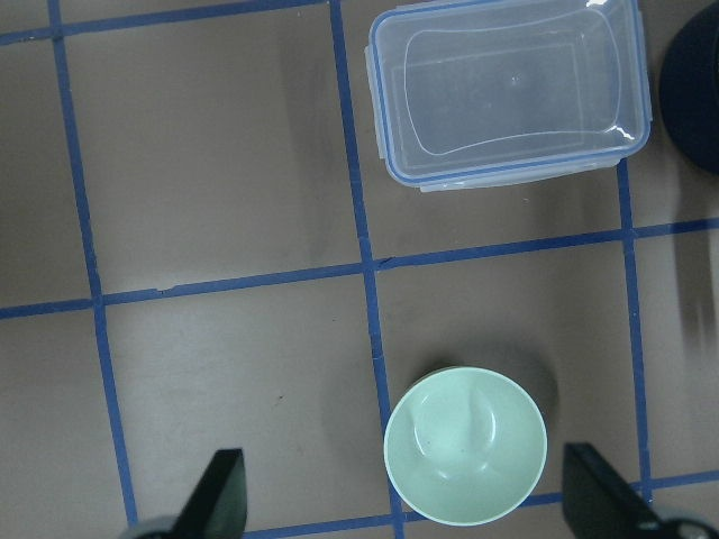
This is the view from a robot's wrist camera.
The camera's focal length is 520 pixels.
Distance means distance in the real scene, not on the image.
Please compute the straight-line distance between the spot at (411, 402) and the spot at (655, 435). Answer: 9.2 inches
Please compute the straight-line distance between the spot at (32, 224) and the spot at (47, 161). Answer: 2.3 inches
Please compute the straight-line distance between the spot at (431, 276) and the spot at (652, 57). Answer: 10.8 inches
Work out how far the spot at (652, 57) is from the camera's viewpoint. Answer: 18.2 inches
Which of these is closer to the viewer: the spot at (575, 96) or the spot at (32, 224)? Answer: the spot at (575, 96)
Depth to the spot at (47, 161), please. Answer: 18.2 inches
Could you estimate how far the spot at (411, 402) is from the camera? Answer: 18.6 inches
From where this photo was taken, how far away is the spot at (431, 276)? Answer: 18.7 inches
